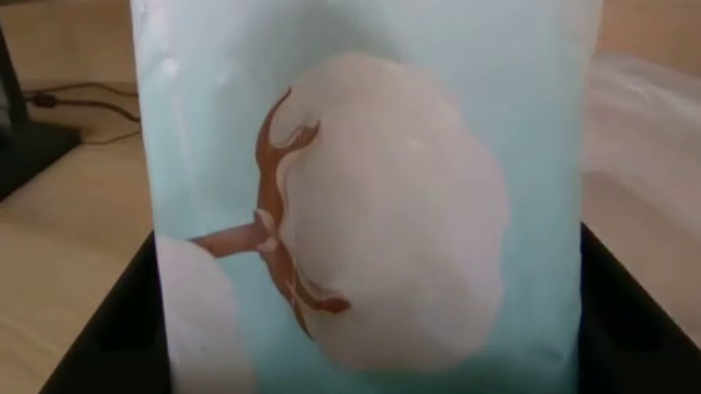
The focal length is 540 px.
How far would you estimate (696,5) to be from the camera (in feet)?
1.18

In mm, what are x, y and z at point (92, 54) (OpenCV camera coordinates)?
(-321, -177, 655)

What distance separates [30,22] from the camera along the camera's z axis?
0.66 m

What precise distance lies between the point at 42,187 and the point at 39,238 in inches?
3.68

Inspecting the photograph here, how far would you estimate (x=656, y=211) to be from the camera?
23.9 centimetres

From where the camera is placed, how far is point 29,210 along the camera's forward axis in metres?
0.49

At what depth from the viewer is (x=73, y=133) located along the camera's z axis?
0.58 meters

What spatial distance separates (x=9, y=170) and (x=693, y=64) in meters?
0.62

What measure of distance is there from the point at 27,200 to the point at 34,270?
125 millimetres

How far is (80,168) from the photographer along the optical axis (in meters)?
0.53

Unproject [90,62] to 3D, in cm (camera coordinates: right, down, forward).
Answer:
(-33.1, -17.1, 67.0)

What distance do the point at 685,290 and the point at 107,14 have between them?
59.5 centimetres

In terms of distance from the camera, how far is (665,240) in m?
0.24

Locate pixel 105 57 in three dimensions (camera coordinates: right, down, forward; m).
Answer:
(-0.300, -0.170, 0.647)

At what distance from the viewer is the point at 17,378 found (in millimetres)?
333

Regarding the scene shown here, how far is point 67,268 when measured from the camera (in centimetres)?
41.1

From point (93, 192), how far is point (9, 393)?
0.21m
